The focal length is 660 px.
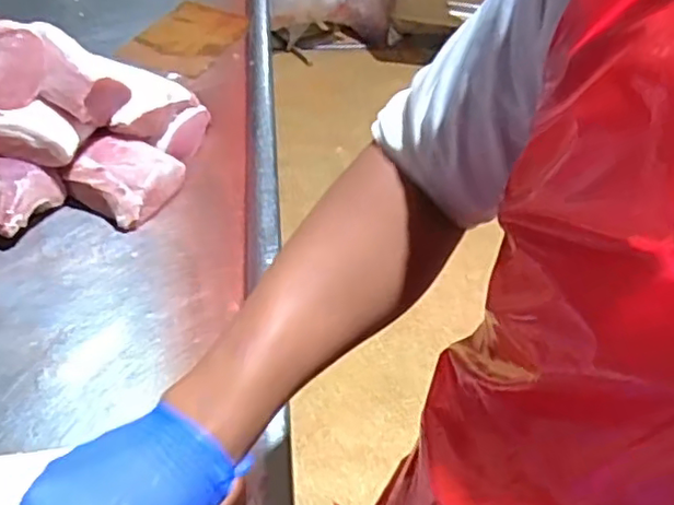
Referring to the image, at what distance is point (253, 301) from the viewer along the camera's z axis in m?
0.376

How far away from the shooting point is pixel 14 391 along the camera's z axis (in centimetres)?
67.5

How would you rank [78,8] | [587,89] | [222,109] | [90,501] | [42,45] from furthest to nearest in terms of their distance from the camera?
[78,8] → [222,109] → [42,45] → [90,501] → [587,89]

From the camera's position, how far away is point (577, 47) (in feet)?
0.784

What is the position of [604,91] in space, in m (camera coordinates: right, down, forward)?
(0.083, -0.050, 0.209)

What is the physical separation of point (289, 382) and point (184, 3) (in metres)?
1.178

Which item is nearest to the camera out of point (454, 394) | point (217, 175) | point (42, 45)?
point (454, 394)

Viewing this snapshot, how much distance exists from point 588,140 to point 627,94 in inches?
0.80

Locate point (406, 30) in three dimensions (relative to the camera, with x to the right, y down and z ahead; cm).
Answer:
(29.5, -95.2, 281.6)

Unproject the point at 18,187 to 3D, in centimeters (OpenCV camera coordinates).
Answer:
(-40.4, -8.2, 81.5)

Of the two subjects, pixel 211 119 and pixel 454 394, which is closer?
pixel 454 394

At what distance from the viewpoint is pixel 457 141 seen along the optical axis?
0.356 m

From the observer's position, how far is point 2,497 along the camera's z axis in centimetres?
41.1

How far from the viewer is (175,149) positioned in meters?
0.922

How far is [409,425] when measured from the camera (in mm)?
1571

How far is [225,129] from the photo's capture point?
1.009 m

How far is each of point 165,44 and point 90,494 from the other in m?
1.049

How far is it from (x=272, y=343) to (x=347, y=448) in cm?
125.3

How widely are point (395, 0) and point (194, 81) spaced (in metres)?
1.778

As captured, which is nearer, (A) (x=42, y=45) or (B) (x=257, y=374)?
(B) (x=257, y=374)

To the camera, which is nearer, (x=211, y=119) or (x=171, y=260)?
(x=171, y=260)

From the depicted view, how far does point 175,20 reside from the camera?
1273 millimetres

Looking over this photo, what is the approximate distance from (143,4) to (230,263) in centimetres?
81.0
